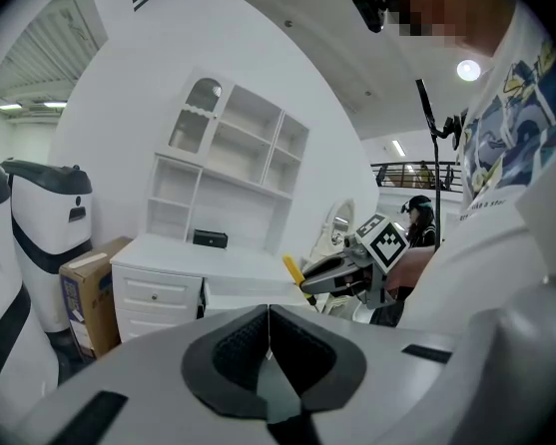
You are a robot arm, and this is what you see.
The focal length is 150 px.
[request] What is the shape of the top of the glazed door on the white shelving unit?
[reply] The top of the glazed door is arched.
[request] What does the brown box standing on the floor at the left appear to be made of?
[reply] Cardboard.
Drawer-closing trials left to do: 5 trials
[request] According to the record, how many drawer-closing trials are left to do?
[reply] There are 5 trials left to do.
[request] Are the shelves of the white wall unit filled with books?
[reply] No, the shelves of the white wall unit are not filled with books.
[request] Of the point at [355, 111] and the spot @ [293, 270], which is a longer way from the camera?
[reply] the point at [355, 111]
